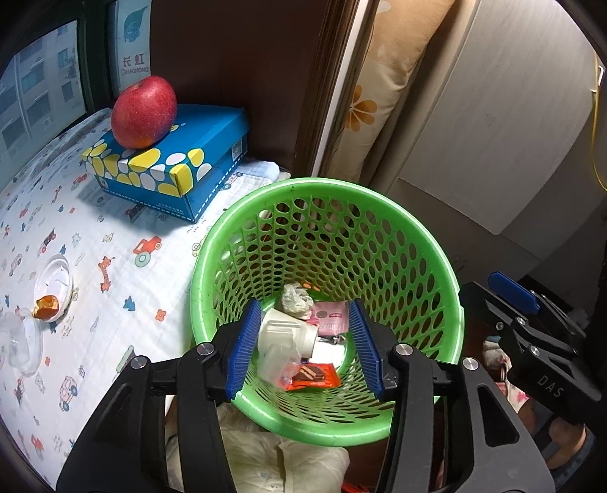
Operator: Along the viewing direction, how far away is point column 348, row 212? Roughly is fine.
Robot: About 29 cm
Operator: What's the distance between point column 437, row 230 and point column 302, row 288? Roughly is fine.
Robot: About 45 cm
Operator: Work out how far point column 186, row 338 is from the camera's viewpoint. Roughly is fine.
Robot: About 19 cm
Operator: Relative to the camera, is point column 302, row 288 farther off than point column 127, row 319?
Robot: Yes
Operator: which one is more distant point column 444, row 202 or point column 122, row 284
Robot: Point column 444, row 202
